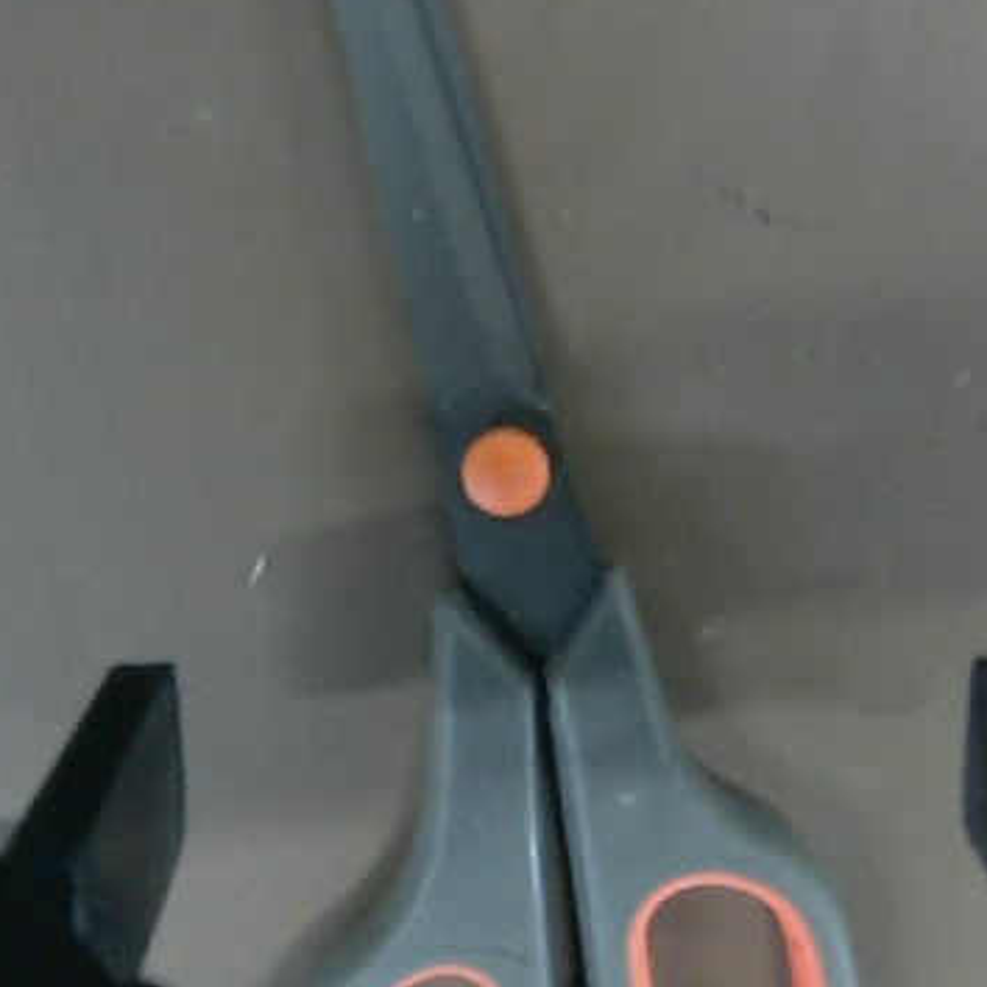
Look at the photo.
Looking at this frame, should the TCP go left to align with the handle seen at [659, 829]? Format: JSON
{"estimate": false}
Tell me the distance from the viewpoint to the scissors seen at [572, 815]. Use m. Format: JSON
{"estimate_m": 0.152}
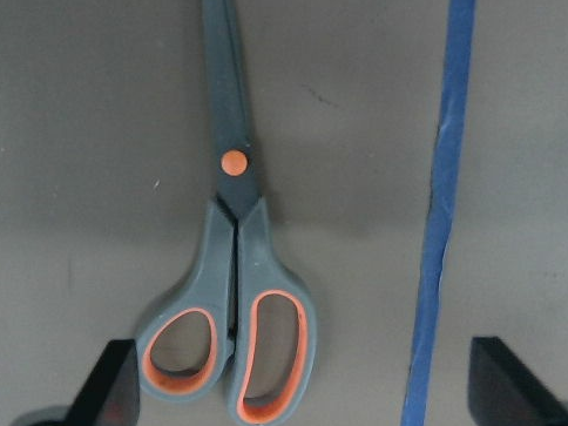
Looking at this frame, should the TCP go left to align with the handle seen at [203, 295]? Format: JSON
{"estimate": true}
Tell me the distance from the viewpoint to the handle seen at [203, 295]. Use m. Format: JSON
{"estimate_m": 0.220}
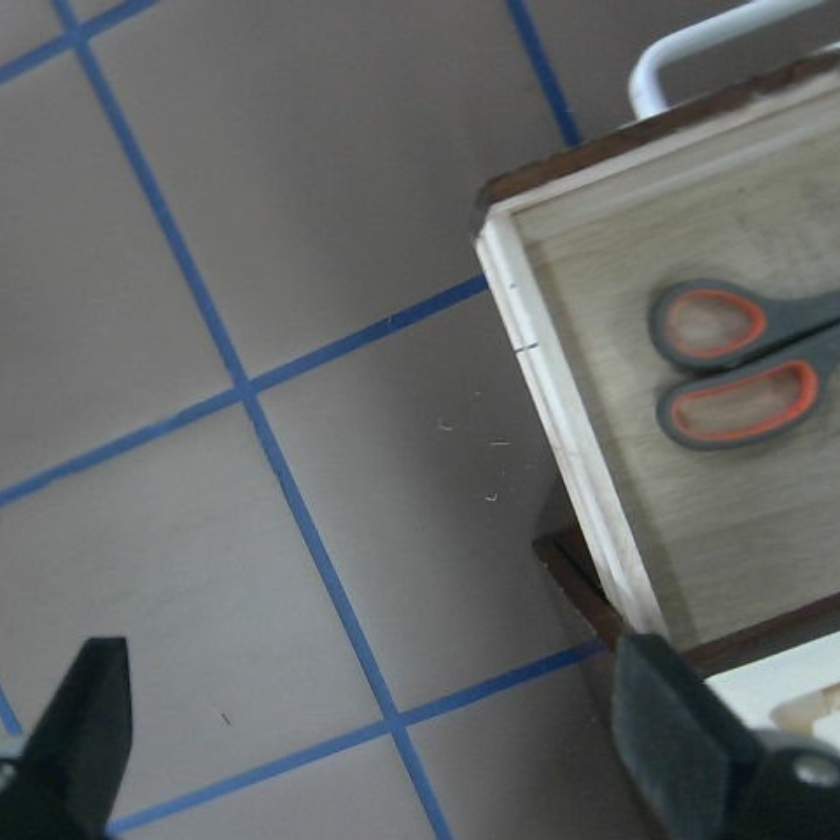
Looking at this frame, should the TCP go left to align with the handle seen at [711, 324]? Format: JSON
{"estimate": false}
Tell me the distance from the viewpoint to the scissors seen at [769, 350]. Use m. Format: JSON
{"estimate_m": 0.363}
